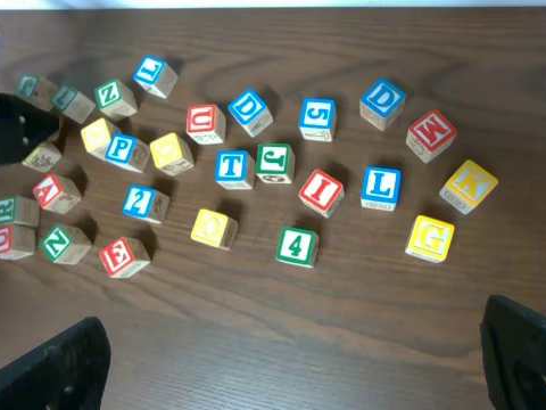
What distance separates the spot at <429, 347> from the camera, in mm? 304
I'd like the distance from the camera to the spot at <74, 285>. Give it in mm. 397
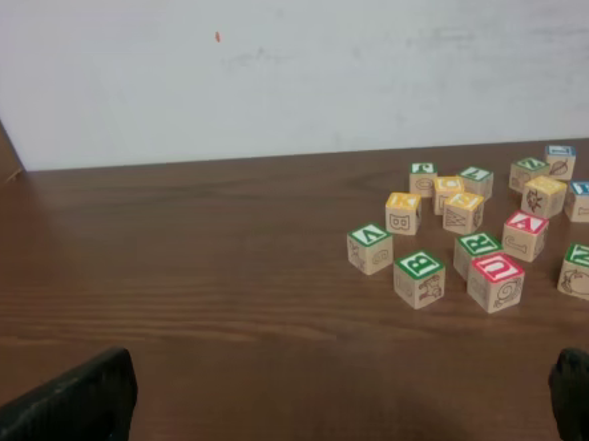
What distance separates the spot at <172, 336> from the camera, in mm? 347
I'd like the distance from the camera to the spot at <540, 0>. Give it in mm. 481
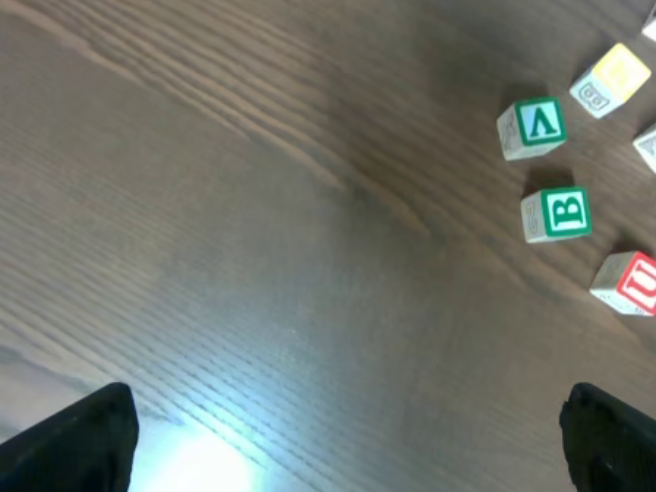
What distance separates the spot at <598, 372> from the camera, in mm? 308
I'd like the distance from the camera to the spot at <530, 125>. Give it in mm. 294
